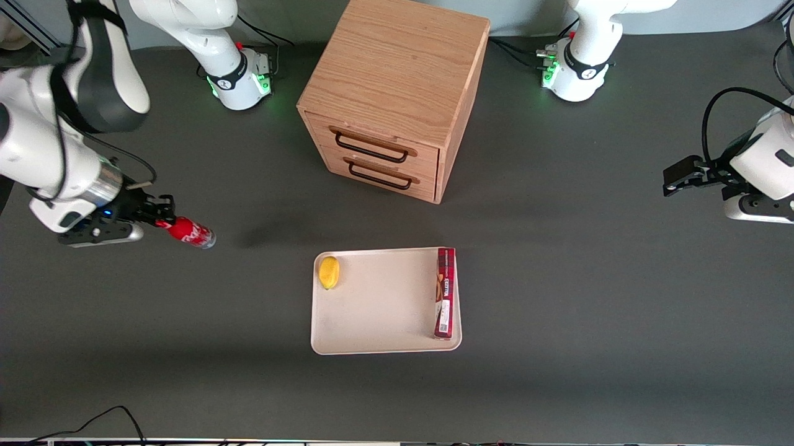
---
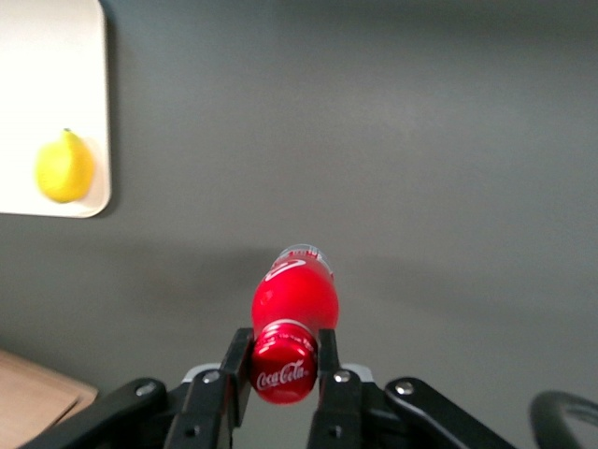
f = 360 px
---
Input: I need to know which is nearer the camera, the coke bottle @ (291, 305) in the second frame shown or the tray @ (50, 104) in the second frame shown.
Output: coke bottle
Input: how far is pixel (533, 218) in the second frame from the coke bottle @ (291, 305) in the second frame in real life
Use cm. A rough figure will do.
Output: 40
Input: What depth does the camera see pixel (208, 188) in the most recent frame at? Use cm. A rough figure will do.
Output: 44
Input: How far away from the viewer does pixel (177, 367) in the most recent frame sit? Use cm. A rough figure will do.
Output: 48
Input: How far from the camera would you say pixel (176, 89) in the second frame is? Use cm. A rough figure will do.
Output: 42
